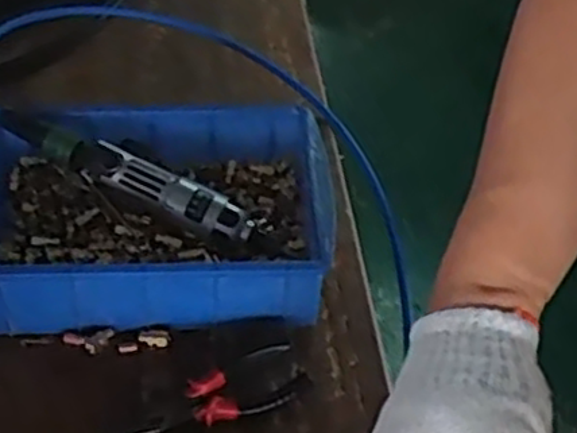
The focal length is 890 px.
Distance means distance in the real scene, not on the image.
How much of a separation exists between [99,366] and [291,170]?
0.826 feet

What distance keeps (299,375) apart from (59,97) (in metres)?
0.434

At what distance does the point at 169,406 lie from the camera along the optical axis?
655 millimetres

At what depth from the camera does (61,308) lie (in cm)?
67.6

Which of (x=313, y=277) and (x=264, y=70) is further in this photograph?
(x=264, y=70)

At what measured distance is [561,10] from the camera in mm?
414

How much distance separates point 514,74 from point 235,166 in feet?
1.383

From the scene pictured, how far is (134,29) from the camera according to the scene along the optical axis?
3.053ft

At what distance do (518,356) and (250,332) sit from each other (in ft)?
1.177

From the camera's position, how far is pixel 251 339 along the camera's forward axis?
0.710 metres

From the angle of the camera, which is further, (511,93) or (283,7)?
(283,7)

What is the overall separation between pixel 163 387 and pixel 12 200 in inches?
8.95

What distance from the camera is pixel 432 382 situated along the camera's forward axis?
37.7 centimetres

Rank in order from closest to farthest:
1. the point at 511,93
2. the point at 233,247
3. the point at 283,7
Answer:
the point at 511,93, the point at 233,247, the point at 283,7

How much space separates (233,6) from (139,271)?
514 mm

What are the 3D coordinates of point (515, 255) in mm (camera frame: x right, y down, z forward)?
(103, 18, 401)

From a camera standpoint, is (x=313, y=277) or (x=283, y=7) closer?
(x=313, y=277)

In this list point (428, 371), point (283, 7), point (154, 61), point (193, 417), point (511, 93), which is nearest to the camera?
point (428, 371)

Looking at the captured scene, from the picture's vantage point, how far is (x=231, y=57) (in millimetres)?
954

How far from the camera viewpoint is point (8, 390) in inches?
25.92

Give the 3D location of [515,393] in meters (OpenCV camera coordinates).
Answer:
(0.094, 0.073, 0.366)

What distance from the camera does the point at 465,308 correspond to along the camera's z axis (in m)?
0.390

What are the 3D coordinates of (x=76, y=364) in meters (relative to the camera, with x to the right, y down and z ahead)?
(-0.163, 0.114, 0.682)
